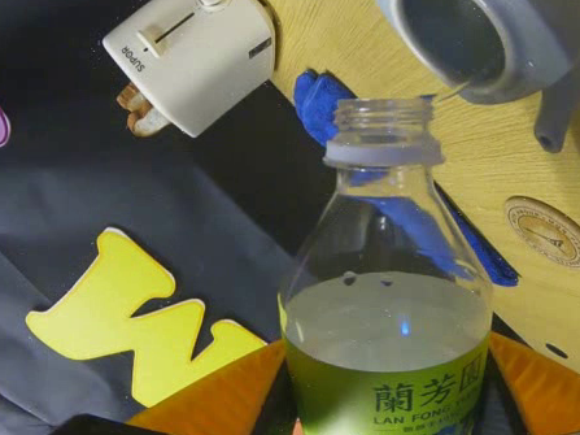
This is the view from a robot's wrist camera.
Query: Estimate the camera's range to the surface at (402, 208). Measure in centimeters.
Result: 9.3
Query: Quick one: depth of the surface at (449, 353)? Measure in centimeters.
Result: 8.8
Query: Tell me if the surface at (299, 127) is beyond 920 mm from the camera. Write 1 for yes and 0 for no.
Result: 0
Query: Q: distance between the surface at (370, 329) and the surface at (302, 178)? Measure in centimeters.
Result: 55.7
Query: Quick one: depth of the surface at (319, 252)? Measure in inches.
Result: 4.0
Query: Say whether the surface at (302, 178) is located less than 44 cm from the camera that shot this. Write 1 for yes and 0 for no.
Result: 0
